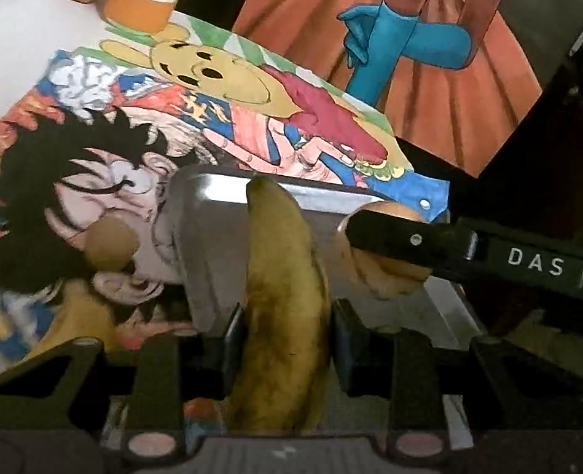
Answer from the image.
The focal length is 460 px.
Estimate the distance between the camera and the banana at [285, 299]. Write numbers in words.
Answer: Five inches.
Now determine: pixel [449, 204] or pixel [95, 77], which is farther from the camera?
Answer: Pixel [449, 204].
Distance from camera: which is greater, pixel [225, 339] or pixel [81, 256]?
Answer: Pixel [81, 256].
I want to know how far pixel [225, 339] is from the banana at [285, 299]. Write numbers in words.
Answer: One inch.
Checking: how far is pixel [2, 194] from my camera right now? Write numbers in words.
Answer: Eight inches.
From the camera's viewpoint, is pixel [298, 242] closer in than pixel [474, 32]? Answer yes or no.
Answer: Yes.
